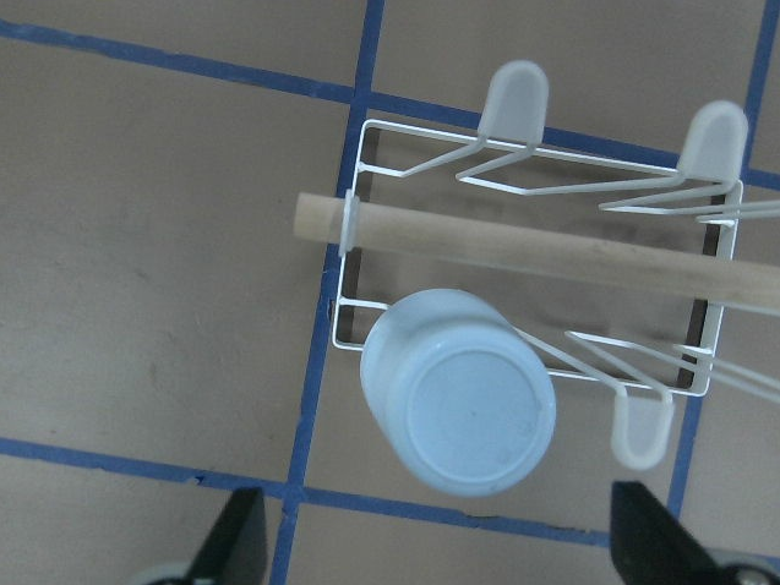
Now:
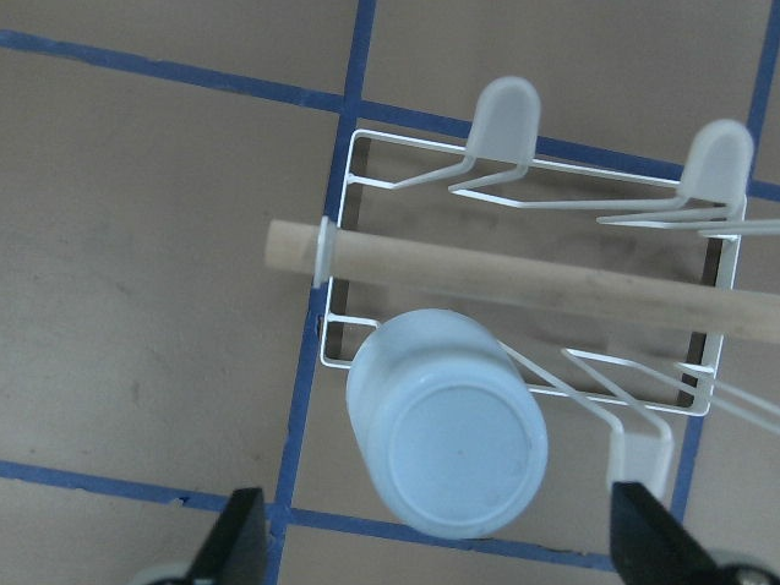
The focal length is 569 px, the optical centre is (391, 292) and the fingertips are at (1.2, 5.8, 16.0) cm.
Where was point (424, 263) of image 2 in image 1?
[442, 232]
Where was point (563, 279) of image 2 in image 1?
[572, 247]
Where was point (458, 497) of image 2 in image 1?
[472, 455]
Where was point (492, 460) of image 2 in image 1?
[504, 421]
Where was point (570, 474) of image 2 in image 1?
[573, 453]
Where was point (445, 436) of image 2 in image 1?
[460, 397]
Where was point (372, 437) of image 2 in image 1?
[391, 401]
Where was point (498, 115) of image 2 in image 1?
[510, 96]
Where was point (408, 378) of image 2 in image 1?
[425, 345]
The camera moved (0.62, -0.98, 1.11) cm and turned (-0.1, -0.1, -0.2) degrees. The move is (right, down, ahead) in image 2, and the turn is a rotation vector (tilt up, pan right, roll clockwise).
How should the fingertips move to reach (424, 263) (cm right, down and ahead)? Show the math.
Match in image 1: (442, 232)
Lens distortion: small
Without the rotation = (442, 232) rotated by (0.1, 0.1, 0.2) degrees = (443, 231)
Disparity in y = 231 − 263 = -32 px
Pixels from centre = 231 − 292 = -61 px
Depth = (focal length × move down − pixels from centre × move ahead) / disparity = (569 × (-0.98) − (-61) × 1.11) / (-32) = (-557.62 − (-67.71)) / (-32) = -489.91 / (-32) = 15.3 cm
Right of the camera = (x − centre x) × depth / focal length = (424 − 391) × 15.3 / 569 = 0.9 cm
Down from the camera = (y − centre y) × depth / focal length = (263 − 292) × 15.3 / 569 = -0.8 cm
Offset = (right, down, depth) − fingertips = (0.9, -0.8, 15.3) − (1.2, 5.8, 16.0) = (-0.3, -6.6, -0.7) cm
Between the fingers? no
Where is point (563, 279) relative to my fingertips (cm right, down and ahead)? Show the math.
Match in image 1: (572, 247)
Lens distortion: small
Without the rotation = (572, 247) rotated by (0.1, 0.1, 0.2) degrees = (573, 247)
Disparity in y = 247 − 279 = -32 px
Pixels from centre = 247 − 292 = -45 px
Depth = (focal length × move down − pixels from centre × move ahead) / disparity = (569 × (-0.98) − (-45) × 1.11) / (-32) = (-557.62 − (-49.95)) / (-32) = -507.67 / (-32) = 15.9 cm
Right of the camera = (x − centre x) × depth / focal length = (563 − 391) × 15.9 / 569 = 4.8 cm
Down from the camera = (y − centre y) × depth / focal length = (279 − 292) × 15.9 / 569 = -0.4 cm
Offset = (right, down, depth) − fingertips = (4.8, -0.4, 15.9) − (1.2, 5.8, 16.0) = (3.6, -6.2, -0.1) cm
Between the fingers? no
